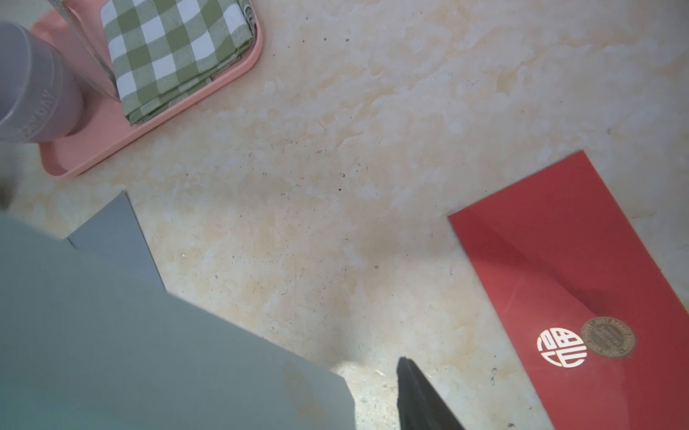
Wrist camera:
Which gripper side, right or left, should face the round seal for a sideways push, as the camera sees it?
right
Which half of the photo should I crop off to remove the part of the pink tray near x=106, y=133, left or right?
left
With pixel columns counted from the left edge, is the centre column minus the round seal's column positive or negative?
negative
